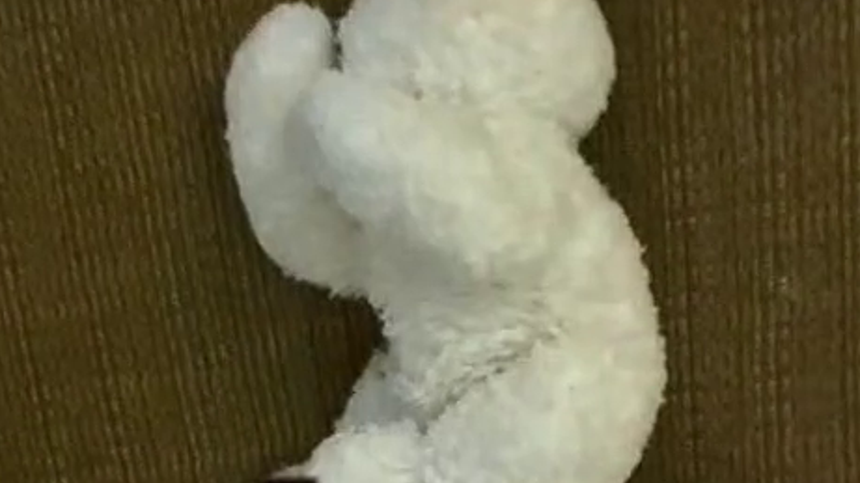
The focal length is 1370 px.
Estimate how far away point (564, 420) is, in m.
0.344
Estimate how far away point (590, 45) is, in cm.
33.9
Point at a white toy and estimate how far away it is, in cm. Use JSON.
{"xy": [433, 207], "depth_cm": 31.3}
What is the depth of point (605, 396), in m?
0.346
